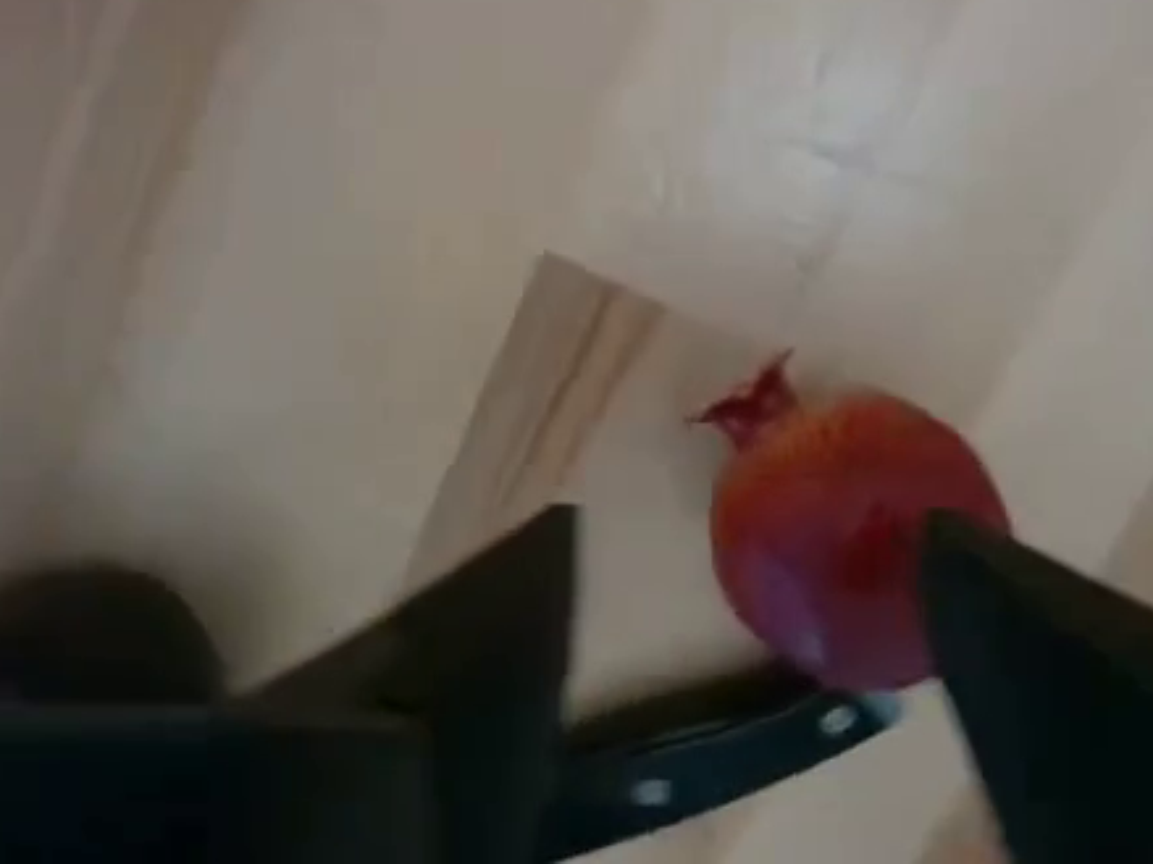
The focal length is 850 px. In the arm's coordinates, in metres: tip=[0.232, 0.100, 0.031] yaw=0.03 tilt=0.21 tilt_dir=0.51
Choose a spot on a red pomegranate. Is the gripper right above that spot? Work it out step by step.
Red pomegranate: at (841, 471)
Spot straight below the gripper: (719, 485)
Offset right in the image ≈ 0.016 m
Offset up in the image ≈ 0.004 m
Image right, in the arm's axes = (cos(yaw), sin(yaw)) = (cos(0.03), sin(0.03)) = (1.000, 0.030)
Image up, in the arm's axes = (-sin(yaw), cos(yaw)) = (-0.030, 1.000)
Move = offset right × image right + offset up × image up = 0.016 × (1.000, 0.030) + 0.004 × (-0.030, 1.000) = (0.016, 0.004) m
New position = tip + move = (0.232, 0.100) + (0.016, 0.004) = (0.248, 0.104) m
Length of the move = √(0.016² + 0.004²) = 0.016 m
Lined up (within 0.02 m)? 0.016 < 0.02, so yes
